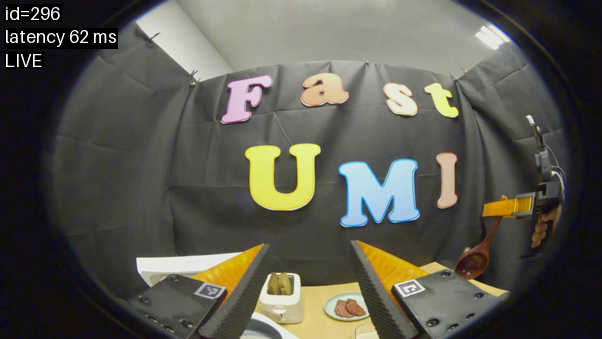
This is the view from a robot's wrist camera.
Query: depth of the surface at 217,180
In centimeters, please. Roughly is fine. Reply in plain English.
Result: 81 cm or so.
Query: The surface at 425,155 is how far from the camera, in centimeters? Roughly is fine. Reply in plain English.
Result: 66 cm from the camera.
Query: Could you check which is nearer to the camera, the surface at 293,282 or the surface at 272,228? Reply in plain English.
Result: Going with the surface at 293,282.
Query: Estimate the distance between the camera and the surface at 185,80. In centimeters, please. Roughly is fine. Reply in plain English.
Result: It's roughly 92 cm from the lens.
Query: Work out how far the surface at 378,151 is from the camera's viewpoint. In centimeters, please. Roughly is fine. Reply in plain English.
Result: 72 cm or so.
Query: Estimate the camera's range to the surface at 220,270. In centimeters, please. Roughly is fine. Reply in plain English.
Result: Depth: 9 cm.
